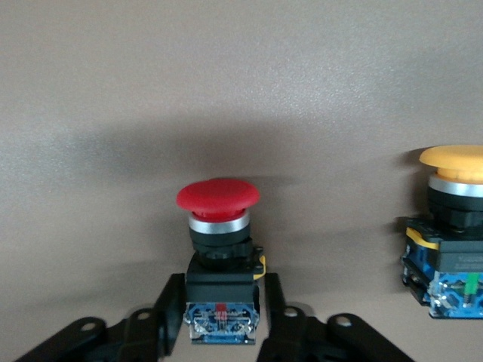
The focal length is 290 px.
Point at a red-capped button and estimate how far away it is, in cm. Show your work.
Position in the image: (216, 200)
Edges: (176, 200), (257, 200)
Size in pixels = 257 − 176 = 81 px
True size ≈ 3.7 cm
Distance from the camera = focal length × true size / size in pixels = 290 × 3.7 / 81 = 13.2 cm
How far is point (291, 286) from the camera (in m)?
0.164
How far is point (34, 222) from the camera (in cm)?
16.3
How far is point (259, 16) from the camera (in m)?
0.137
